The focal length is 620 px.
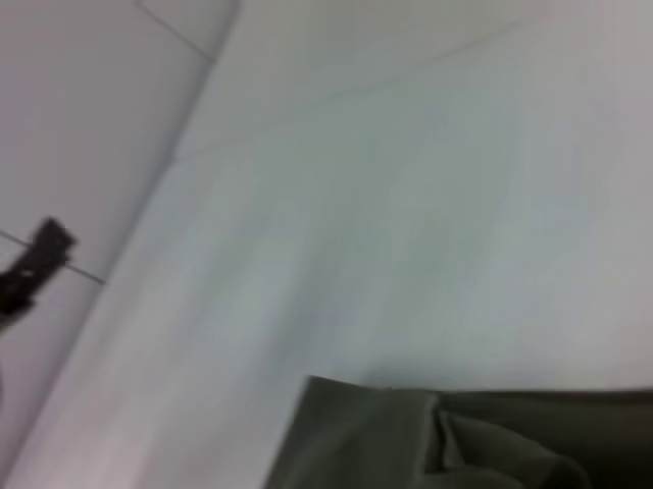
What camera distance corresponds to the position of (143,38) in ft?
3.04

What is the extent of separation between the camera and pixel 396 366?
35.3cm

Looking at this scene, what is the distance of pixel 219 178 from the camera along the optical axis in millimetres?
696

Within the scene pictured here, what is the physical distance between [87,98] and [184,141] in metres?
0.15

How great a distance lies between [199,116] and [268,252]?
402mm

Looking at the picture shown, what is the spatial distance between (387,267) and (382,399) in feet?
0.37

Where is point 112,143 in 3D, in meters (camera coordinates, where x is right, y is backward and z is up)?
(-0.315, -0.893, 0.151)

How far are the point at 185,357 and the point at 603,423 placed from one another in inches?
15.35

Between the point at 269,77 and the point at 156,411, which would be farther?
the point at 269,77

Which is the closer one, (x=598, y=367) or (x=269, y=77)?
(x=598, y=367)

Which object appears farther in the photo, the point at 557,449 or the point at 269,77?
the point at 269,77

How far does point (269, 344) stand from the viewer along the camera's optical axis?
1.510 feet

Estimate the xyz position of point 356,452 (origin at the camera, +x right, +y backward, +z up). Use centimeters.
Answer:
(1.2, -30.2, -10.0)

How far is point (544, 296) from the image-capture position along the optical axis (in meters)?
0.30

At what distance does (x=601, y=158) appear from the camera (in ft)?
1.04

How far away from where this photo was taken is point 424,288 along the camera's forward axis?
366mm

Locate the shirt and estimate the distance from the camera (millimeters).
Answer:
[459,438], 265 millimeters

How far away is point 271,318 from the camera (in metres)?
0.47
